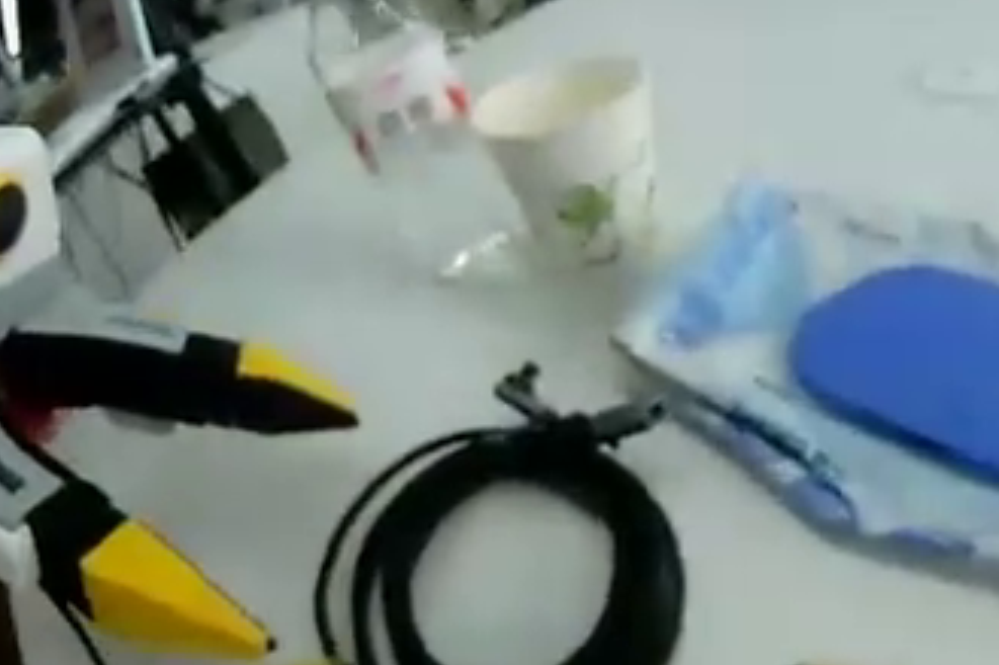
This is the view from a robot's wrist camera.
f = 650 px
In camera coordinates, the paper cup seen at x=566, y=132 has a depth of 21 cm.
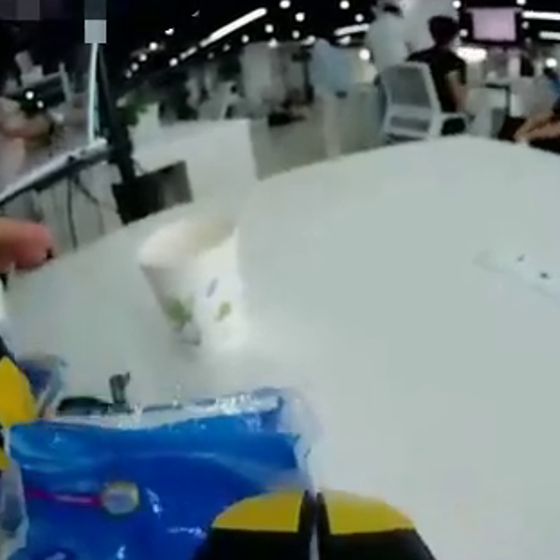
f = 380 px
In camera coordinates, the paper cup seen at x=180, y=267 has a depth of 21 cm.
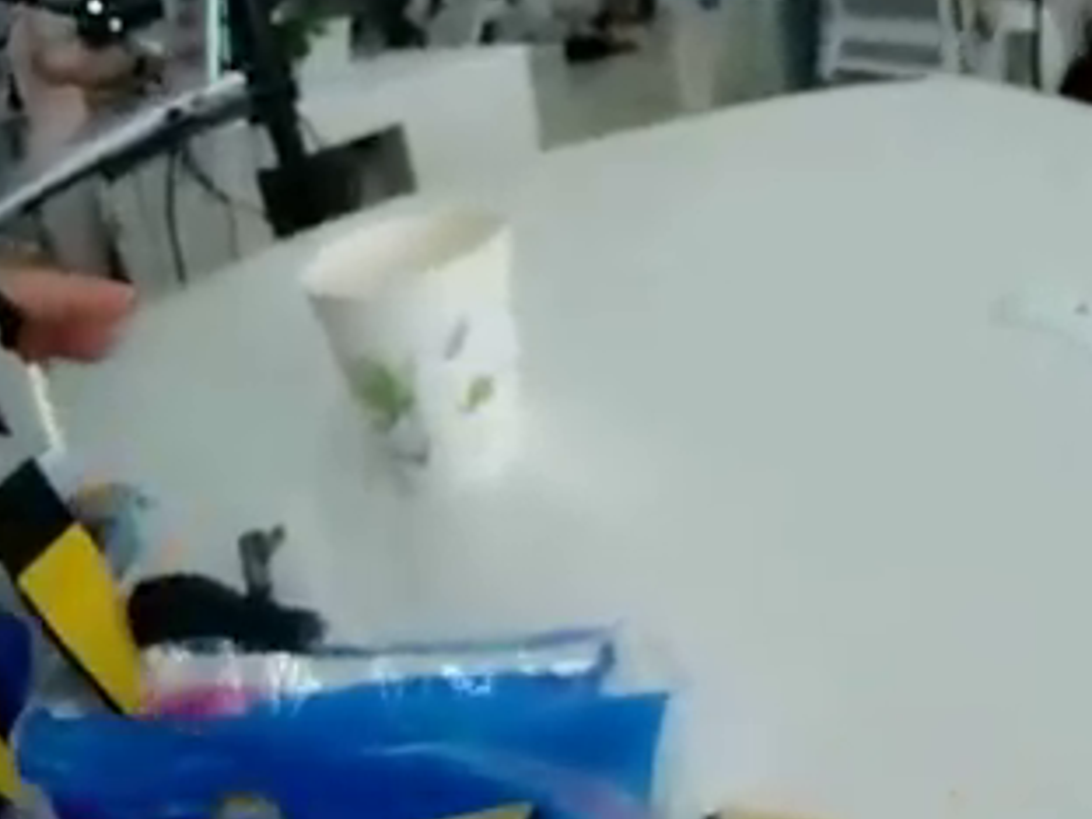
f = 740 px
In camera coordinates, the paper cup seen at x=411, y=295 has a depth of 20 cm.
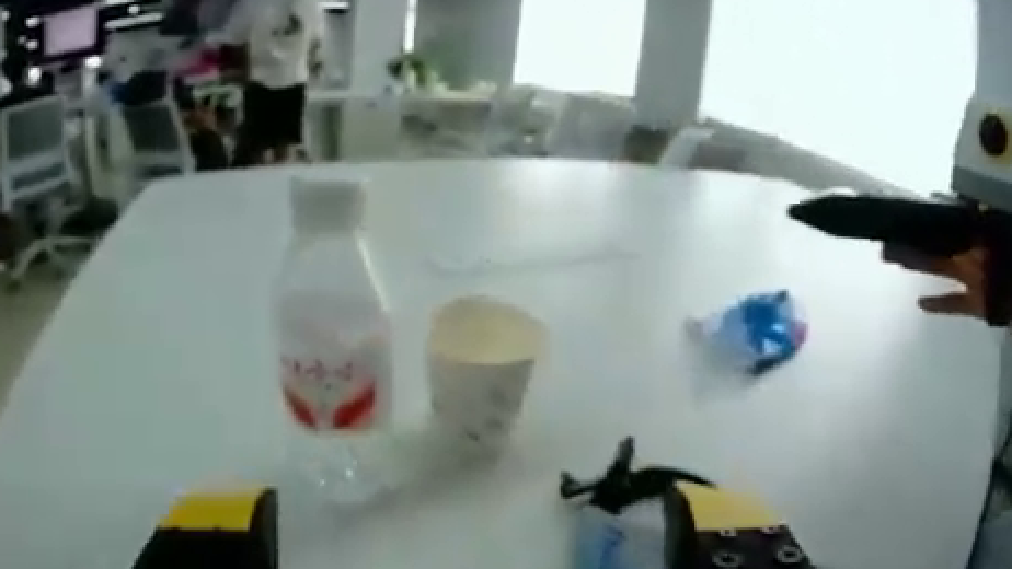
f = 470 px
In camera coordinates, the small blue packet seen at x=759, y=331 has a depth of 42 cm.
